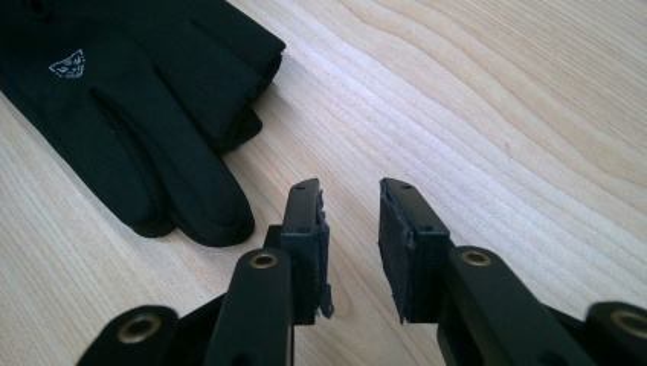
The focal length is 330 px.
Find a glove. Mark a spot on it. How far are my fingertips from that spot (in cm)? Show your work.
Where the fingertips would meet: at (349, 202), depth ≈ 11.2 cm
Glove: at (106, 102), depth ≈ 14.8 cm
Forward = object depth − fingertip depth = 14.8 − 11.2 = 3.6 cm
Right of the fingertips ≈ -10.6 cm
Down from the fingertips ≈ -4.2 cm
Straight-line distance = √(forward² + right² + down²) = √(3.6² + (-10.6)² + (-4.2)²) = 12.0 cm
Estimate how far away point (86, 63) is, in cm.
15.3
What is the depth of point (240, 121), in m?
0.146
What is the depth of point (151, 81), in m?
0.150
